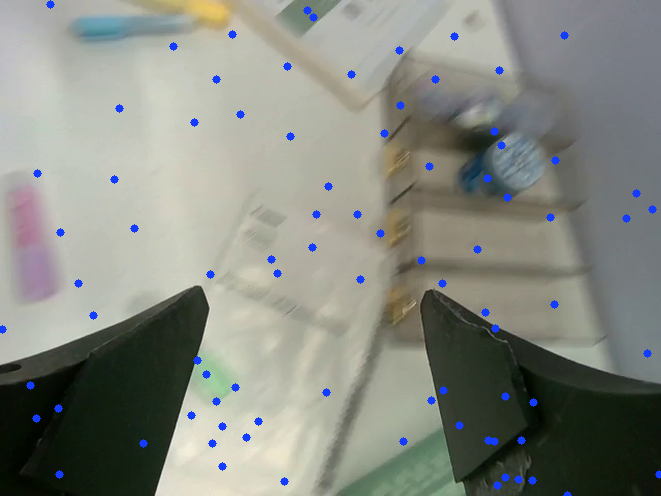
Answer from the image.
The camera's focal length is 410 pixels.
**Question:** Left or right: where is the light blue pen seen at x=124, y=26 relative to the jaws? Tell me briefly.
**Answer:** That's left.

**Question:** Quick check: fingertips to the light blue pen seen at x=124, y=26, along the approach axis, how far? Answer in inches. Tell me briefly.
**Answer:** Looks like 14.2 inches.

